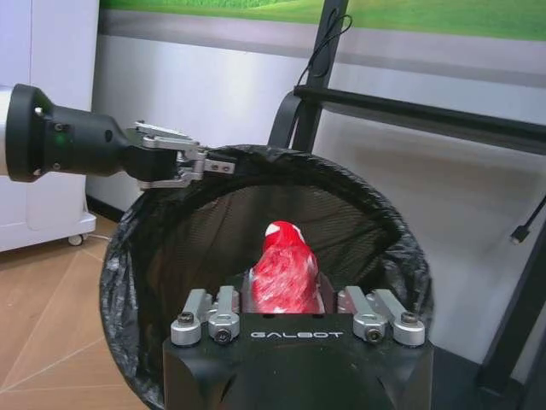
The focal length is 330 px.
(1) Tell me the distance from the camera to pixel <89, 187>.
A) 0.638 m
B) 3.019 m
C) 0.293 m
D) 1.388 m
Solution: D
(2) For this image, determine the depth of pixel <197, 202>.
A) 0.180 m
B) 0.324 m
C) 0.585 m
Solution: B
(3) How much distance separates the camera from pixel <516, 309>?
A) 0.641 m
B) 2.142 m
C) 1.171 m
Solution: A
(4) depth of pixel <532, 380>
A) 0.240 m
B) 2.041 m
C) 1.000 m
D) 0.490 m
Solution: D
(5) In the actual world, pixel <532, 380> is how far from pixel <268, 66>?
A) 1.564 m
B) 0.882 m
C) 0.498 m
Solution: B
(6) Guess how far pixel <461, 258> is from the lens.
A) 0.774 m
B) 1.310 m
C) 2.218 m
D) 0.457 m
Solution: A
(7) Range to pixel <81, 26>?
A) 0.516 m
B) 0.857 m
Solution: B
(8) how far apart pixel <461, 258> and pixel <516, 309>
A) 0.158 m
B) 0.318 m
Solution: A
